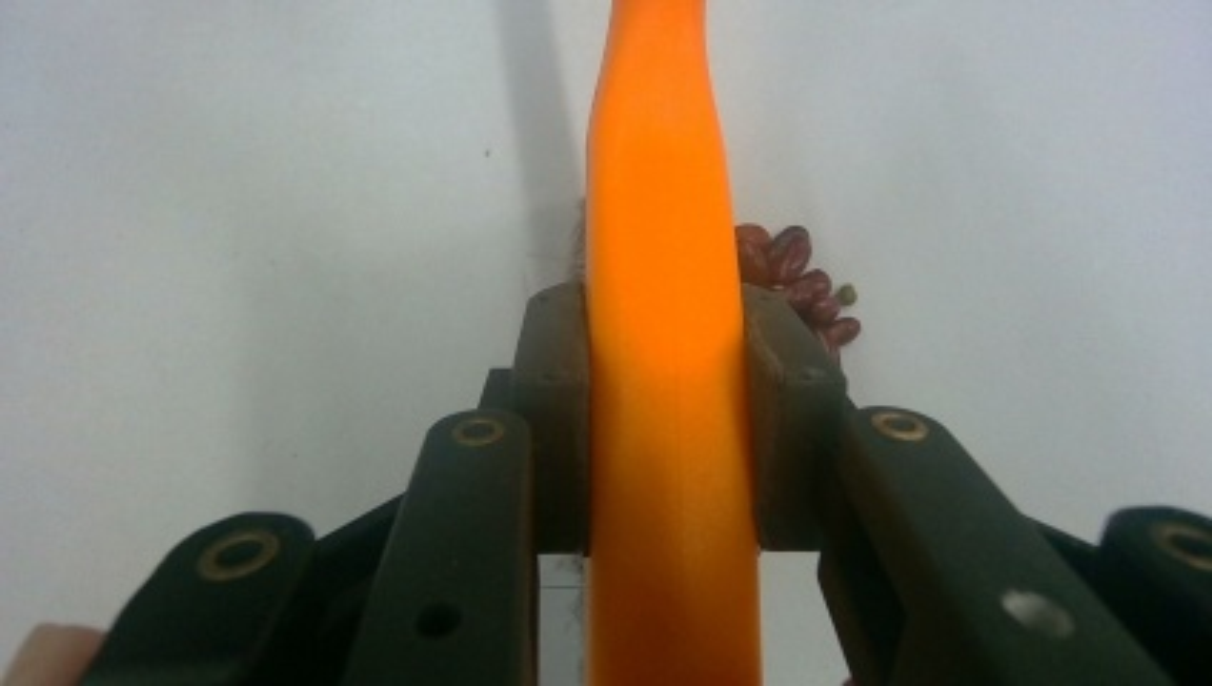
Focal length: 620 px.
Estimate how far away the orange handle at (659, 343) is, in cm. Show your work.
Actual size ≈ 2.0 cm
Edges: (593, 343), (741, 343)
Size in pixels = 741 − 593 = 148 px
Distance from the camera = focal length × actual size ÷ size in pixels = 620 × 2.0 ÷ 148 = 8.4 cm
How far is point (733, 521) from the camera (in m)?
0.078
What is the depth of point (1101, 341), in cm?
16.3
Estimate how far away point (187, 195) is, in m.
0.163
